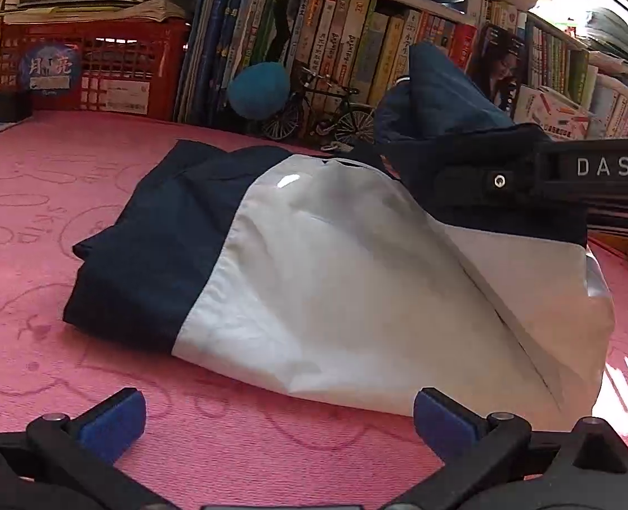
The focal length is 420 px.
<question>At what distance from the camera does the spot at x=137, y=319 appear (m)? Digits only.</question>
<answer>0.167</answer>
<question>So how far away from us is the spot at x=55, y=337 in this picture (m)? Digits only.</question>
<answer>0.165</answer>
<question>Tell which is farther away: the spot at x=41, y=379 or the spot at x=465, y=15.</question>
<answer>spot at x=465, y=15</answer>
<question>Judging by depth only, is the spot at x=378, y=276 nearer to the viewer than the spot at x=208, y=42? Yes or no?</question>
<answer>yes</answer>
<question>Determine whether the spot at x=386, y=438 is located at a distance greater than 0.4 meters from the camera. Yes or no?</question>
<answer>no</answer>
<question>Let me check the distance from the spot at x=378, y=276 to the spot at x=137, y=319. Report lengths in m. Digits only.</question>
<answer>0.112</answer>
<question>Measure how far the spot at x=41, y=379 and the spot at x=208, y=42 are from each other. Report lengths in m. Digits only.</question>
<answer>0.441</answer>
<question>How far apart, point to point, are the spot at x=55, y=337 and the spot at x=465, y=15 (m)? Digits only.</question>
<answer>0.571</answer>
